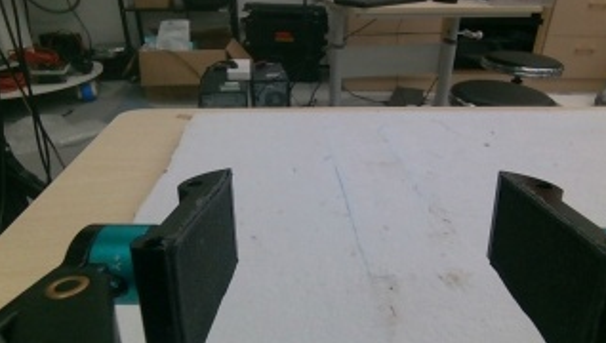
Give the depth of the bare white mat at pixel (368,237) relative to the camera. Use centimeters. About 26.0 cm.
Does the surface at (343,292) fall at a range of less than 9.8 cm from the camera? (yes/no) No.
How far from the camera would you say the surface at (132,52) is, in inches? Close to 114.2 in.
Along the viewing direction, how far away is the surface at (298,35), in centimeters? Depth: 267.7 cm.
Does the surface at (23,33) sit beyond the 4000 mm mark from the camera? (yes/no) No.
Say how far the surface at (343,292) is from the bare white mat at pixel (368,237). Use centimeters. My estimate is 5.3 cm.
